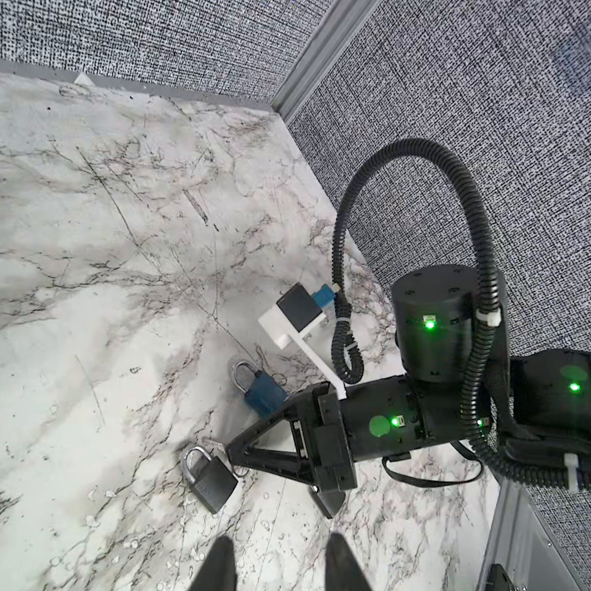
The lateral correction needed for the dark grey padlock at (212, 481) is to the left.
The sideways correction needed to align the end effector with the blue padlock at (264, 395) is 0.4 in left.
The blue padlock at (264, 395) lies ahead of the gripper tips, along the gripper axis, by 9.5 in.
Depth-wise, along the approach, the dark grey padlock at (212, 481) lies in front of the fingers by 6.3 in.
